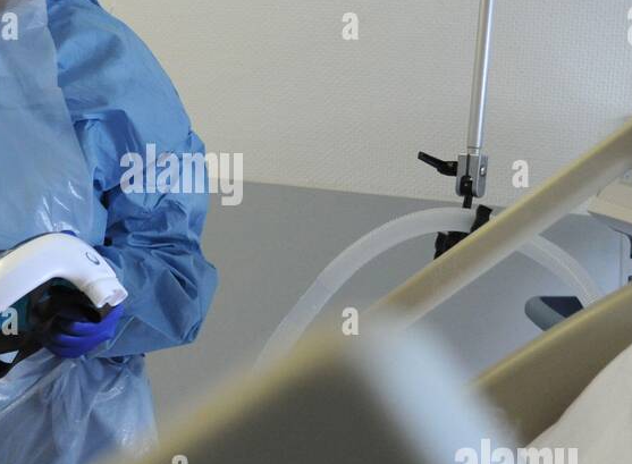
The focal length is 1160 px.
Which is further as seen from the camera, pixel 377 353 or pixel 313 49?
pixel 313 49

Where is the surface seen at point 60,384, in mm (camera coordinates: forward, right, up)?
(1399, -314, -188)

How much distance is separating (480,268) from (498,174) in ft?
4.86

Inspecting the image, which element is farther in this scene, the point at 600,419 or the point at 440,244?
the point at 440,244

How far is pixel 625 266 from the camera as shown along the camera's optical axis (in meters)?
2.62

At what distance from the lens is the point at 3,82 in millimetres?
1423

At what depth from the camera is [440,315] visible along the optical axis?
2.62 metres

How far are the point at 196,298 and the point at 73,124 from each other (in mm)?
279

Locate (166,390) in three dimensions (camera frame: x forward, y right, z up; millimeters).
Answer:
(2604, -340, -361)

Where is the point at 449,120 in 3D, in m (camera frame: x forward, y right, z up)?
(2.62, 0.29, 0.25)

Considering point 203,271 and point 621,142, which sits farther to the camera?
point 203,271

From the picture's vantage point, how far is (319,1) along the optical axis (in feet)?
8.38

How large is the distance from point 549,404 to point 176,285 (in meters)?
0.52

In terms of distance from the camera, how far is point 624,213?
6.34 feet

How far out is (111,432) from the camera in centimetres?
144

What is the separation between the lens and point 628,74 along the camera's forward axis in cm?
263

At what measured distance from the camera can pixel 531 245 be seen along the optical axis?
2.15 meters

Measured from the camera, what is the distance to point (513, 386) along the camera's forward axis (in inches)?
46.1

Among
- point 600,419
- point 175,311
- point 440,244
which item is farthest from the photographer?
point 440,244

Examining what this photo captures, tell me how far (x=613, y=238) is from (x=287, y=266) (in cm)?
71

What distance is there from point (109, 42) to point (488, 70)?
3.29 ft

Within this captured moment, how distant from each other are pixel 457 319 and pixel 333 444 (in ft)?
7.39

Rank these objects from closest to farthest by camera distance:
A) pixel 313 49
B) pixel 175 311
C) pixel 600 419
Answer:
pixel 600 419 → pixel 175 311 → pixel 313 49
